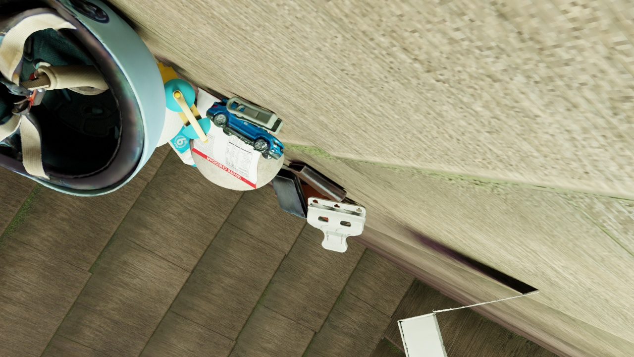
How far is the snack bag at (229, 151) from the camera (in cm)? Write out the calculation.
Edges: (198, 94), (276, 171)
Real size ~ 17.5 cm
Apparent size = sqrt((276 - 198)**2 + (171 - 94)**2) = 110 px
Focal length ~ 450 px
Depth = focal length * real size / apparent size = 450 * 17.5 / 110 = 71.6 cm
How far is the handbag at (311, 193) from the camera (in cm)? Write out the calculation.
Edges: (277, 182), (338, 189)
Real size ~ 15.0 cm
Apparent size = sqrt((338 - 277)**2 + (189 - 182)**2) = 61 px
Depth = focal length * real size / apparent size = 450 * 15.0 / 61 = 110.7 cm
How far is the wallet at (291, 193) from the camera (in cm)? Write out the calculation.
Edges: (283, 168), (299, 217)
Real size ~ 11.8 cm
Apparent size = sqrt((299 - 283)**2 + (217 - 168)**2) = 52 px
Depth = focal length * real size / apparent size = 450 * 11.8 / 52 = 102.1 cm
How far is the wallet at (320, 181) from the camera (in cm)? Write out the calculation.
Edges: (290, 163), (345, 198)
Real size ~ 12.5 cm
Apparent size = sqrt((345 - 290)**2 + (198 - 163)**2) = 65 px
Depth = focal length * real size / apparent size = 450 * 12.5 / 65 = 86.5 cm
